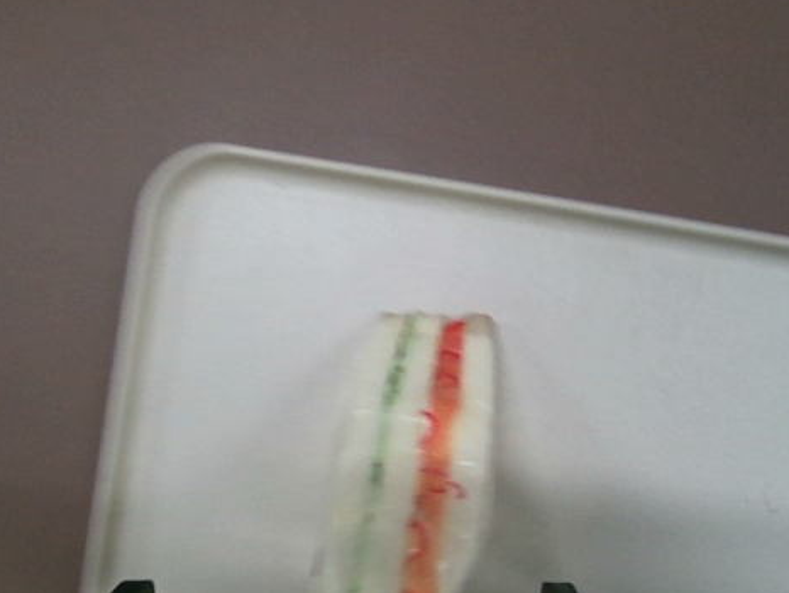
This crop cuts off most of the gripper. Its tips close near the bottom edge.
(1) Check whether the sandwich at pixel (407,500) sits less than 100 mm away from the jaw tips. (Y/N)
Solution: Y
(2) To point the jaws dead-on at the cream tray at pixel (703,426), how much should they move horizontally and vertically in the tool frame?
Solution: 138 mm right / 15 mm up
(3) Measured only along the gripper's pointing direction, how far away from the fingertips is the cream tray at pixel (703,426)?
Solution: 112 mm
